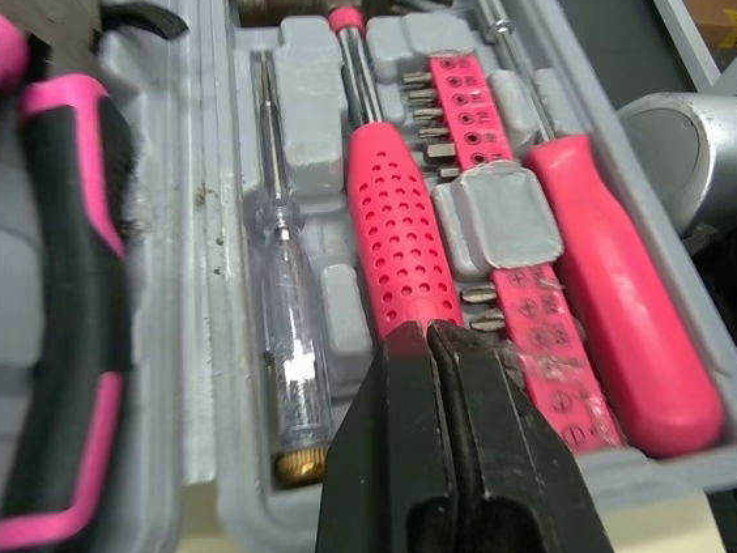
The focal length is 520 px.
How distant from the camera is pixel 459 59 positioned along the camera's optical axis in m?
0.16

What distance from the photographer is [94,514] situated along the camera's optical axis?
8.7 cm

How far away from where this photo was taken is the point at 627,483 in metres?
0.10

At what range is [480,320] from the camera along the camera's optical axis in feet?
0.40

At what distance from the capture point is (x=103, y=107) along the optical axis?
0.12 meters

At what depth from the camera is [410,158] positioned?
0.453 feet

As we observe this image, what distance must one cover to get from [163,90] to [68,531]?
4.21 inches

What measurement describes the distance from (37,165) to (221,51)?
0.224 ft

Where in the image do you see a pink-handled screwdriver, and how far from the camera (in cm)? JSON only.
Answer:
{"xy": [617, 288], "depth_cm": 12.1}

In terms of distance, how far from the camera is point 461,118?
0.15 meters

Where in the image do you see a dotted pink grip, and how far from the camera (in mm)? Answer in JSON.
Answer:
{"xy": [393, 221], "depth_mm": 125}

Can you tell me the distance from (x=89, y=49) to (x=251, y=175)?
0.150 feet

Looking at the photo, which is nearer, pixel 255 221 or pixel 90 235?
pixel 90 235

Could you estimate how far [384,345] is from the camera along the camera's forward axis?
80 mm

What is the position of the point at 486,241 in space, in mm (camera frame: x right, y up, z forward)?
(29, 9, 127)

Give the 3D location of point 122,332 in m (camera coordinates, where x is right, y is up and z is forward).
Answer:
(-0.048, -0.011, 0.102)

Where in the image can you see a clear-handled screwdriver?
(281, 311)

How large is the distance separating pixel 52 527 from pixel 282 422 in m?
0.04

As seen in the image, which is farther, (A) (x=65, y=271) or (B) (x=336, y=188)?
(B) (x=336, y=188)

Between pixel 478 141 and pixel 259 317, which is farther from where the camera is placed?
pixel 478 141
